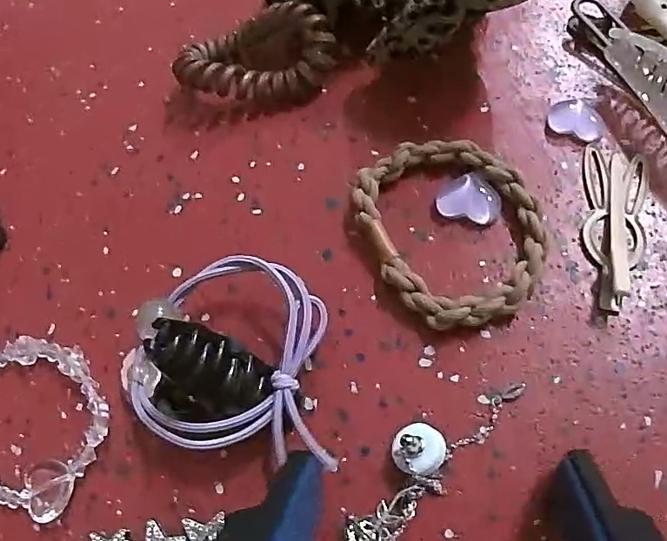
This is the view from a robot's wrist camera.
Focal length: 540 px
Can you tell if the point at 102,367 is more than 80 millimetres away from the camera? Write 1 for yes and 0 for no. 1
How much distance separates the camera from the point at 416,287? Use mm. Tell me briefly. The camera is 135 millimetres from the point at 416,287.
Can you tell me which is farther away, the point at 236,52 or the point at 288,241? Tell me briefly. The more distant is the point at 236,52.
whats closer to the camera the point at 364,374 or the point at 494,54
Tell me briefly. It looks like the point at 364,374 is nearer.
